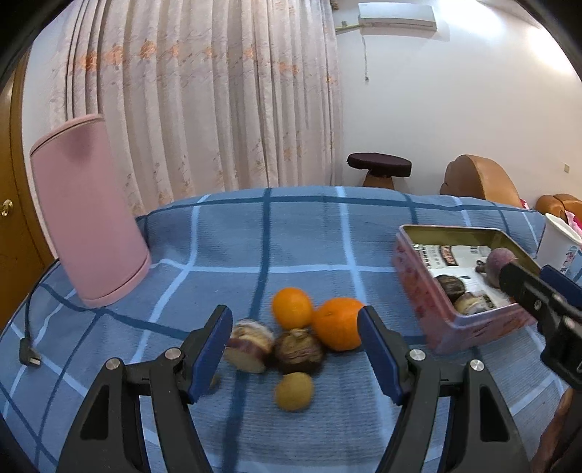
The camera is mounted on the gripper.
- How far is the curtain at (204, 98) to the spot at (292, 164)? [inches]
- 35.1 inches.
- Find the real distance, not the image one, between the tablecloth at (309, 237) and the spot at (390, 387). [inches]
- 9.1 inches.
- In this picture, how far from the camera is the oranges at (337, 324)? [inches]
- 6.1 inches.
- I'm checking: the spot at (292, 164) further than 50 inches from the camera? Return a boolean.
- True
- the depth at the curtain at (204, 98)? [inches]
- 33.2 inches.
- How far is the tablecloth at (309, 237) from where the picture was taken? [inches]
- 11.2 inches.
